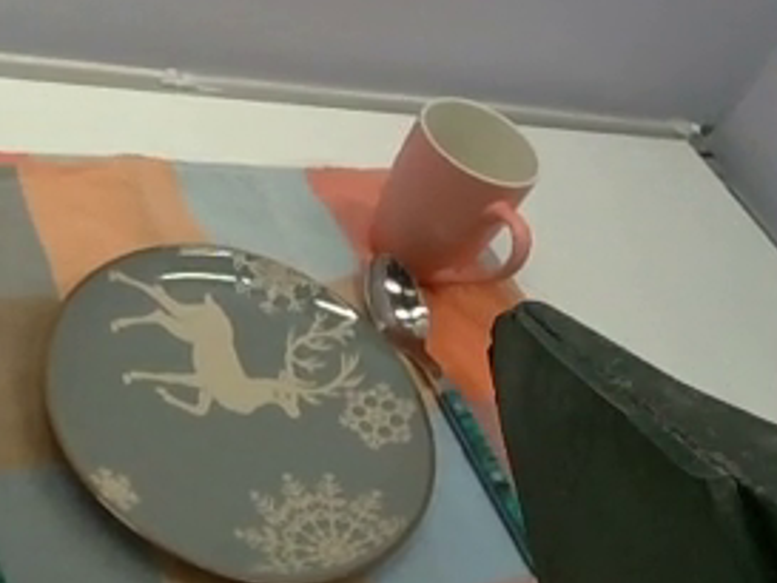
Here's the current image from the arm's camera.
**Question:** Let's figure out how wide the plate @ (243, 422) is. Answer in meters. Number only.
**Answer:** 0.209

